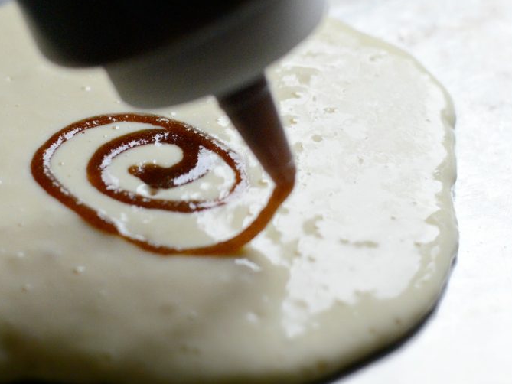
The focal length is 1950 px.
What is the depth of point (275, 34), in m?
0.375
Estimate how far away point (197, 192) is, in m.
0.442
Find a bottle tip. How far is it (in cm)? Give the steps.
Pixel: (262, 128)
Opposite edges: (241, 87), (291, 187)
Size in the image = √((291 - 241)² + (187 - 87)²) = 112 px
Actual size ≈ 2.3 cm
Distance = focal length × actual size / size in the image = 1950 × 2.3 / 112 = 40.0 cm
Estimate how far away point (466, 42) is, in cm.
51.0
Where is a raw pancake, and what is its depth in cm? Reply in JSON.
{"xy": [96, 291], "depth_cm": 41.8}
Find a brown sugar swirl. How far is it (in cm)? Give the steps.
Pixel: (157, 179)
Opposite edges: (36, 151), (275, 206)
Size in the image = √((275 - 36)² + (206 - 151)²) = 245 px
Actual size ≈ 5.7 cm
Distance = focal length × actual size / size in the image = 1950 × 5.7 / 245 = 45.4 cm
